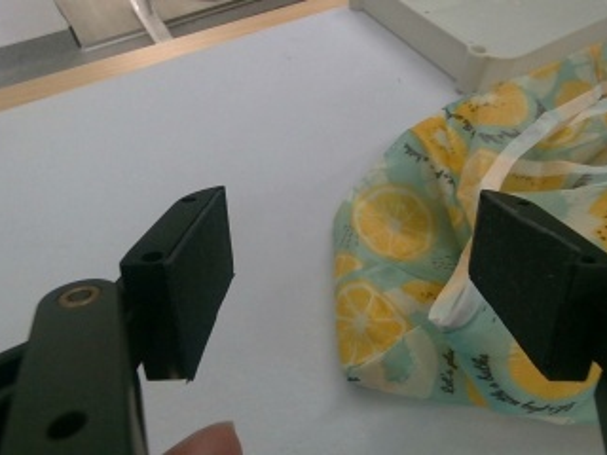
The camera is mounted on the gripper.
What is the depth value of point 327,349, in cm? Roughly 22.1 centimetres from the viewpoint.
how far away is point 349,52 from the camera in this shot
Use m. 0.381 metres from the camera.
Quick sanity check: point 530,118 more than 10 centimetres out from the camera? yes
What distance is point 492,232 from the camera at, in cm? It's roughly 9.9 centimetres from the lens.
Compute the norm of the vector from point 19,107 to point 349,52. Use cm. That's roughly 28.1 centimetres.
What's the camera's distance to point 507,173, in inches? Looks like 8.5 inches.
